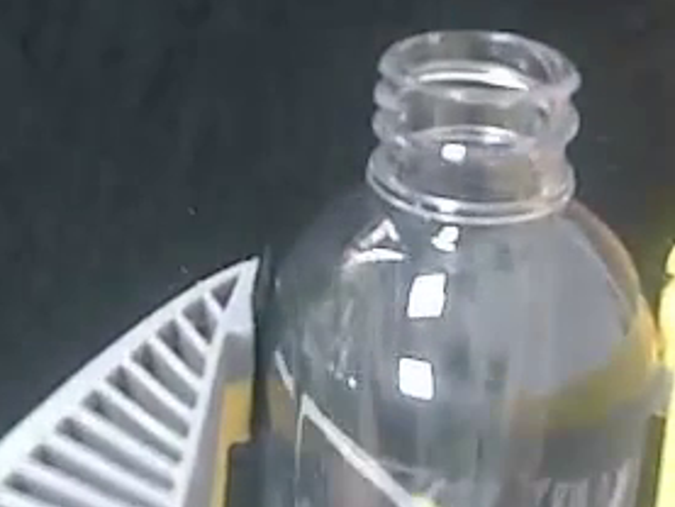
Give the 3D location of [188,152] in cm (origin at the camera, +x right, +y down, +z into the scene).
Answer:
(-3.2, -2.2, 24.0)

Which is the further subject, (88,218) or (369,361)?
(88,218)

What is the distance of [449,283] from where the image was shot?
112mm

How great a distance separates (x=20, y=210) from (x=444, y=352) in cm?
15.0

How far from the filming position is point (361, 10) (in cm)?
24.8

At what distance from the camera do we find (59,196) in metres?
0.24

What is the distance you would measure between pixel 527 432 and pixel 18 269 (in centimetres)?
15.1

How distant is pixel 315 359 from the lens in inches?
4.59

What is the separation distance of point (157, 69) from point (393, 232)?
142 millimetres

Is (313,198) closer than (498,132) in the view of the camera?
No

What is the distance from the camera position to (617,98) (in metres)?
0.24

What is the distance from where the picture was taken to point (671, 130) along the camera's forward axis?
239 mm

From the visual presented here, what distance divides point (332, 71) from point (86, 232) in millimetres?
63

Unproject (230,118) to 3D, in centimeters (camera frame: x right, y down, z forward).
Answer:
(-2.3, -2.9, 24.2)

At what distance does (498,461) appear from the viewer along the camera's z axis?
0.357ft

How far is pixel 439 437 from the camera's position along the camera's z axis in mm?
109

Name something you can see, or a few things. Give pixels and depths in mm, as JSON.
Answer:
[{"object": "uncapped bottle", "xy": [456, 393], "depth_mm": 109}]
